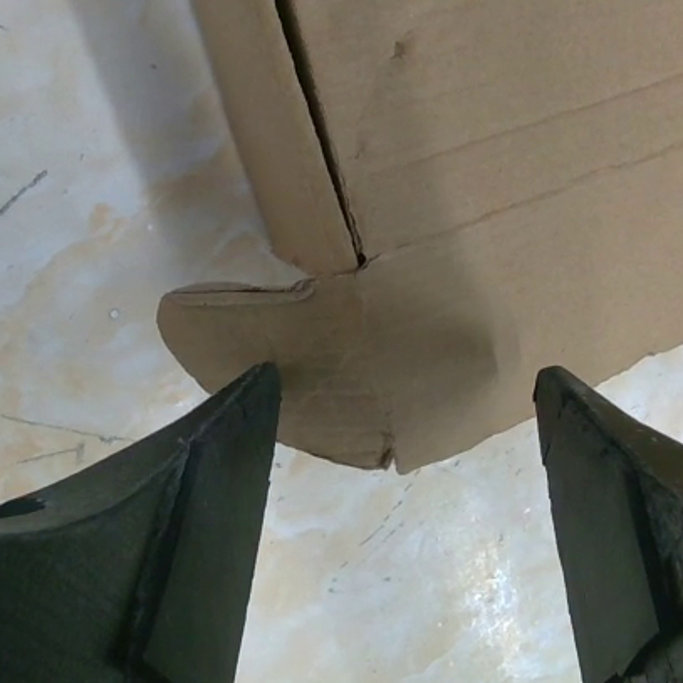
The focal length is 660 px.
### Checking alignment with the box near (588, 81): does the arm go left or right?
Easy: right.

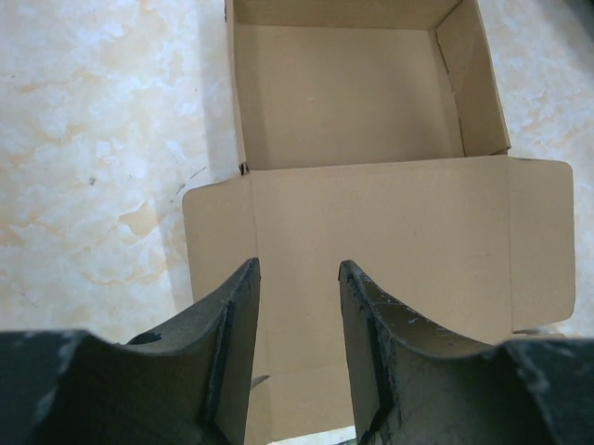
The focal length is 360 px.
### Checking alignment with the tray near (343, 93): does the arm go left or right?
Easy: right.

